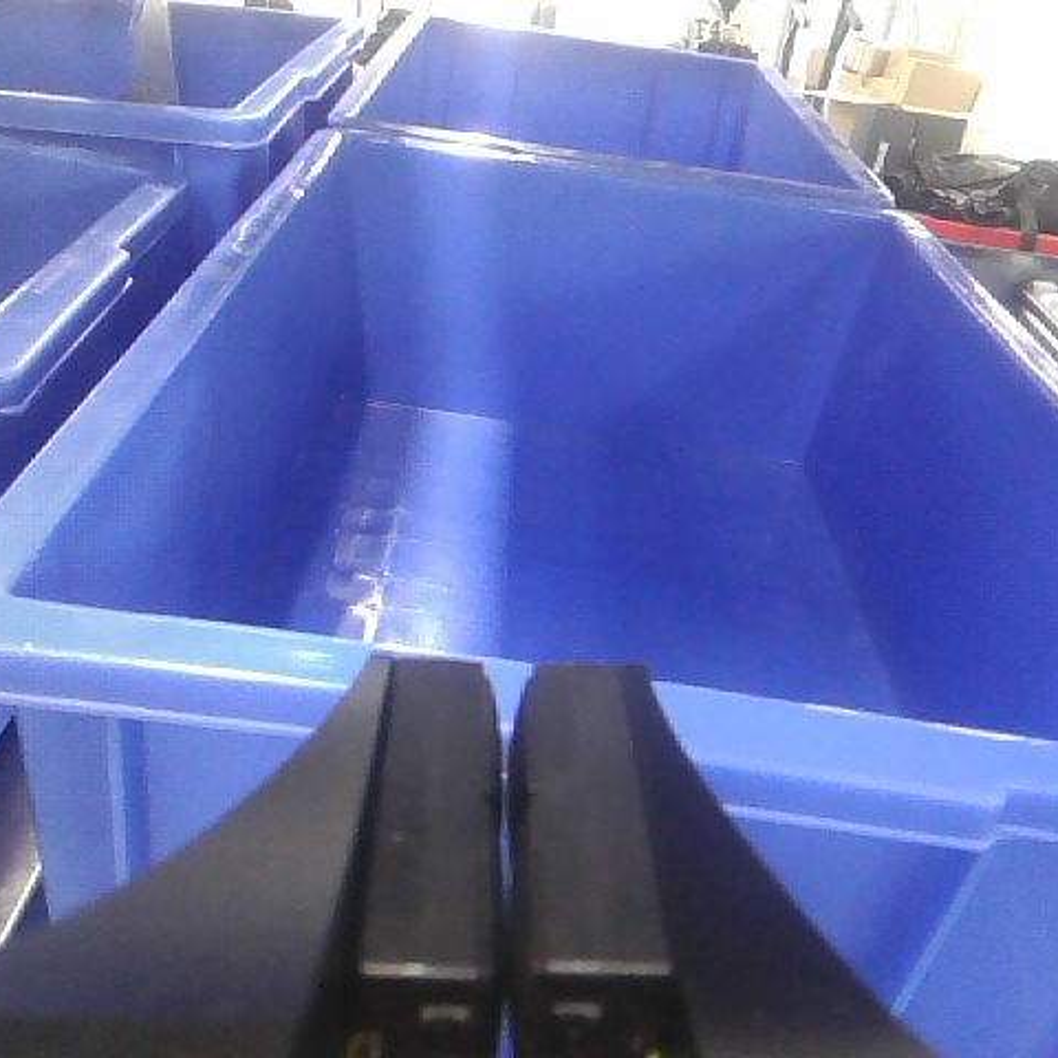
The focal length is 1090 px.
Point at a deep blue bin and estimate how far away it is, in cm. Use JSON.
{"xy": [534, 89], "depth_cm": 102.7}
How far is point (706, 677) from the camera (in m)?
0.496
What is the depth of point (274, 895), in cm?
7.2
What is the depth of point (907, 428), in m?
0.545
